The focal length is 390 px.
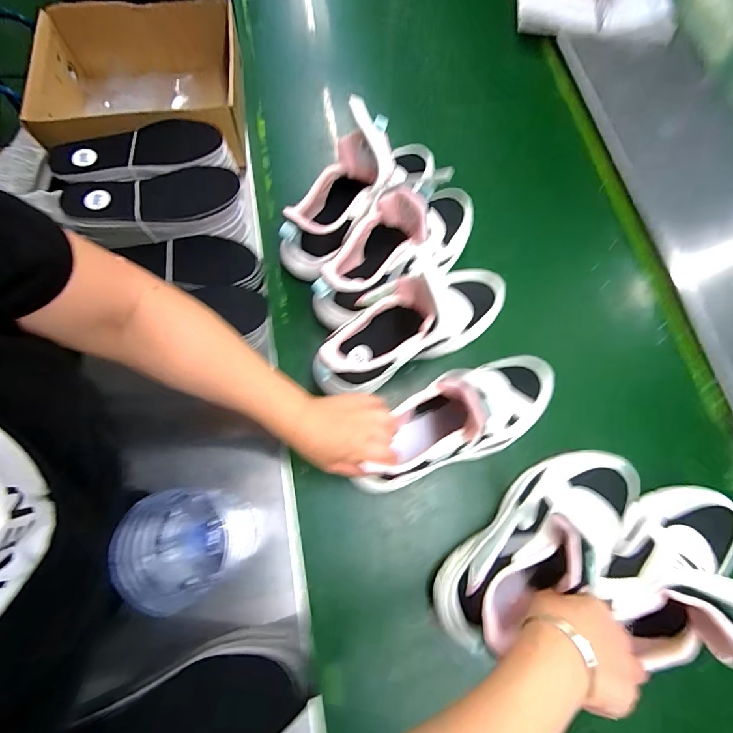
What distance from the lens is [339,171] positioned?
1.706ft

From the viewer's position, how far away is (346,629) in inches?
17.32

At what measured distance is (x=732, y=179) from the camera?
632mm

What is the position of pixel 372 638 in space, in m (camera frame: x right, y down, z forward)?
(0.006, 0.300, 0.435)

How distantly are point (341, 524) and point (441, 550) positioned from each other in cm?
12.2

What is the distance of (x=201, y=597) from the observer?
15.91 inches

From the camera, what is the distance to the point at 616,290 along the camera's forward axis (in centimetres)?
59.7

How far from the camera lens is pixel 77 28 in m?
0.580

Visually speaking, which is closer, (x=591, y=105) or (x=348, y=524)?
(x=348, y=524)

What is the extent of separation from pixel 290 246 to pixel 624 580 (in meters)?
0.517

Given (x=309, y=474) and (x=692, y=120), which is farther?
(x=692, y=120)

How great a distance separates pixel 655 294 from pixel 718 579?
40.9 cm

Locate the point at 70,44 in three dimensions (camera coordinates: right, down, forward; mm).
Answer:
(-461, -501, 592)

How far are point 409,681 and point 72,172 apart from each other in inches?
27.55

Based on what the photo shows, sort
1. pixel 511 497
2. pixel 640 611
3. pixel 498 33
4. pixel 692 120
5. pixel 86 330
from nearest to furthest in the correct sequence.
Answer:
1. pixel 86 330
2. pixel 640 611
3. pixel 511 497
4. pixel 692 120
5. pixel 498 33

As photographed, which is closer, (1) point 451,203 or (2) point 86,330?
(2) point 86,330

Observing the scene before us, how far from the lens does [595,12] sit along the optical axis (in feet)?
2.318

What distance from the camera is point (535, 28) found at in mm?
729

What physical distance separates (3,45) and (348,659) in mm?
1927

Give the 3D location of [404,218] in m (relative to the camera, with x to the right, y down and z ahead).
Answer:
(0.046, -0.182, 0.485)

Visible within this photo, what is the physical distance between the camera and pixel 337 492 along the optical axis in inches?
19.16

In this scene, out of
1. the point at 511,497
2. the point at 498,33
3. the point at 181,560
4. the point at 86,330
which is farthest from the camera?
the point at 498,33

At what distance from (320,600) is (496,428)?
283 millimetres
